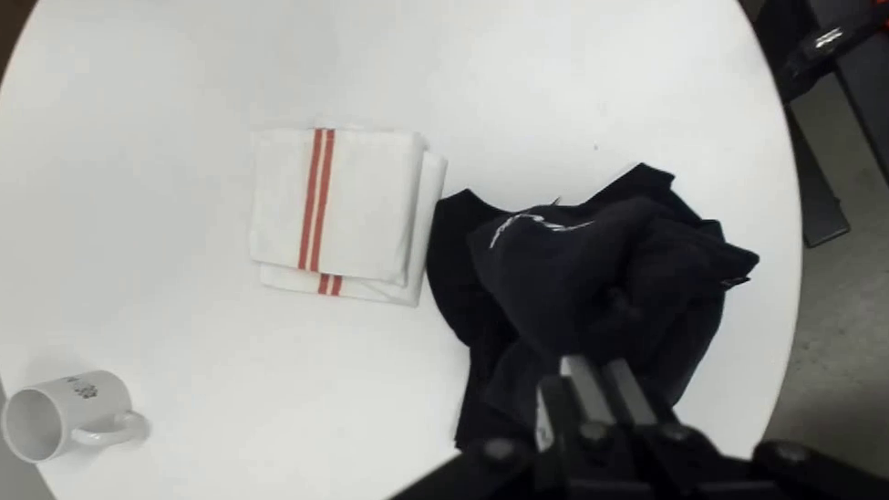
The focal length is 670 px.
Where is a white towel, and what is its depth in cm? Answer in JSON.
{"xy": [336, 181], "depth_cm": 64.2}
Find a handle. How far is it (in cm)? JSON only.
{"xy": [129, 421], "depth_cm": 74.8}
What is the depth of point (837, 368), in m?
1.302
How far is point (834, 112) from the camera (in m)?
1.242
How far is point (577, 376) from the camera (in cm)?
15.8
